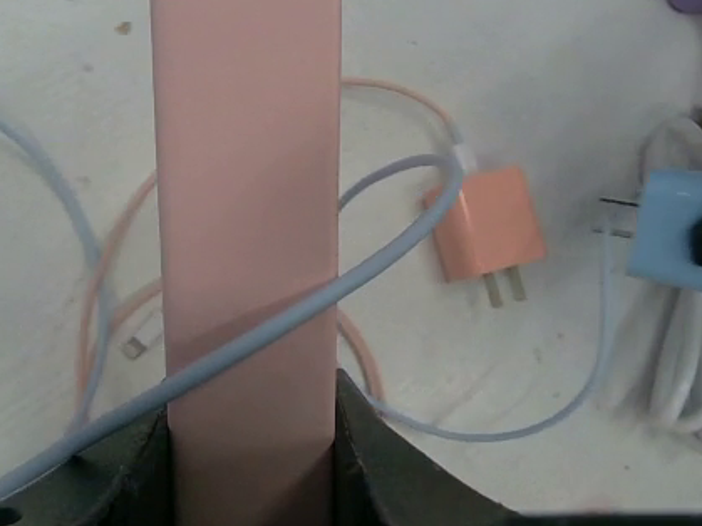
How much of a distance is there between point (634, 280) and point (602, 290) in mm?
20

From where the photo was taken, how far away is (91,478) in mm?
84

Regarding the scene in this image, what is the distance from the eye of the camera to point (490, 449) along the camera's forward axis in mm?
290

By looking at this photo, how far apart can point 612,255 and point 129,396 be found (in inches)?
9.24

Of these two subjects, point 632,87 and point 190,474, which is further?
point 632,87

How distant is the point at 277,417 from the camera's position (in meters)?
0.101

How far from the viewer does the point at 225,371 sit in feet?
0.321

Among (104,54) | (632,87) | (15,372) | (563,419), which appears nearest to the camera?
(15,372)

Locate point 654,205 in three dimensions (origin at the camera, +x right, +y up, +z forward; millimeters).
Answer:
(109, 21, 243)

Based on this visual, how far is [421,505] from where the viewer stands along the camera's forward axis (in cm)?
7.6

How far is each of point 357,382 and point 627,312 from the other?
143 millimetres

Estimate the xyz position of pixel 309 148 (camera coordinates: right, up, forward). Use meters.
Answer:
(-0.006, 0.016, 0.093)

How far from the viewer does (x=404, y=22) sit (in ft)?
1.027

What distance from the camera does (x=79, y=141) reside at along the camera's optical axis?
10.00 inches

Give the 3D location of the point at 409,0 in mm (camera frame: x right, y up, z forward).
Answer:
(28, 126, 316)

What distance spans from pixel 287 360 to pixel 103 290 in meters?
0.172

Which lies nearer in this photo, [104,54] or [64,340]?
[64,340]

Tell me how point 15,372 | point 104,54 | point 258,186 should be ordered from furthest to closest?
1. point 104,54
2. point 15,372
3. point 258,186

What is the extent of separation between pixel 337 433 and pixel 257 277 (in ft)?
0.098

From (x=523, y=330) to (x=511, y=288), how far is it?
0.78 inches

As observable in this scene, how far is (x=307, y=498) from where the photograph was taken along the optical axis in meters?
0.103

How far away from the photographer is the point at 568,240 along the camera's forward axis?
322 mm

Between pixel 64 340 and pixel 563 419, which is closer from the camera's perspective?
pixel 64 340
